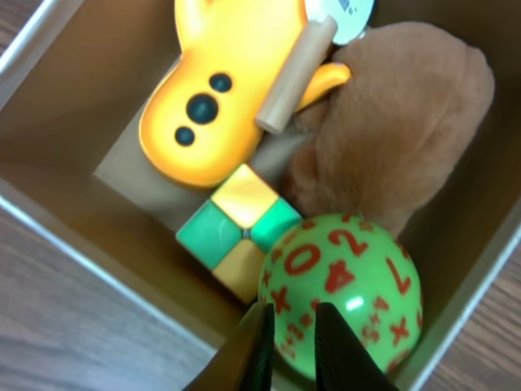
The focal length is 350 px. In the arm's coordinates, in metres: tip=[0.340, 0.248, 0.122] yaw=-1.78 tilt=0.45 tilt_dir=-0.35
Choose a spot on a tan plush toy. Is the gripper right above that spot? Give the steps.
Tan plush toy: pixel (393, 126)
Spot straight below the gripper: (282, 299)
Error right in the picture ≈ 0.045 m
Error up in the picture ≈ 0.063 m
Picture right, in the arm's axes = (cos(yaw), sin(yaw)) = (cos(-1.78), sin(-1.78)) = (-0.208, -0.978)
Picture up, in the arm's axes = (-sin(yaw), cos(yaw)) = (0.978, -0.208)
Move = error right × picture right + error up × picture up = 0.045 × (-0.208, -0.978) + 0.063 × (0.978, -0.208) = (0.052, -0.057) m
Target = tip + move = (0.340, 0.248) + (0.052, -0.057) = (0.392, 0.191) m
Length of the move = √(0.052² + (-0.057)²) = 0.077 m
Lined up (within 0.02 m)? 0.077 ≥ 0.02, so no
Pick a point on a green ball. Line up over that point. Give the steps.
Green ball: pixel (338, 262)
Spot straight below the gripper: (282, 299)
Error right in the picture ≈ 0.019 m
Error up in the picture ≈ 0.013 m
Picture right, in the arm's axes = (cos(yaw), sin(yaw)) = (cos(-1.78), sin(-1.78)) = (-0.208, -0.978)
Picture up, in the arm's axes = (-sin(yaw), cos(yaw)) = (0.978, -0.208)
Move = error right × picture right + error up × picture up = 0.019 × (-0.208, -0.978) + 0.013 × (0.978, -0.208) = (0.009, -0.021) m
Target = tip + move = (0.340, 0.248) + (0.009, -0.021) = (0.349, 0.227) m
Length of the move = √(0.009² + (-0.021)²) = 0.023 m
Lined up to begin with (within 0.02 m)? 0.023 ≥ 0.02, so no
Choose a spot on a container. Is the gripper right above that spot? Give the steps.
Container: pixel (38, 147)
Spot straight below the gripper: (282, 299)
Error right in the picture ≈ -0.109 m
Error up in the picture ≈ 0.057 m
Picture right, in the arm's axes = (cos(yaw), sin(yaw)) = (cos(-1.78), sin(-1.78)) = (-0.208, -0.978)
Picture up, in the arm's axes = (-sin(yaw), cos(yaw)) = (0.978, -0.208)
Move = error right × picture right + error up × picture up = -0.109 × (-0.208, -0.978) + 0.057 × (0.978, -0.208) = (0.078, 0.095) m
Target = tip + move = (0.340, 0.248) + (0.078, 0.095) = (0.418, 0.343) m
Length of the move = √(0.078² + 0.095²) = 0.123 m
Lined up (within 0.02 m)? 0.123 ≥ 0.02, so no
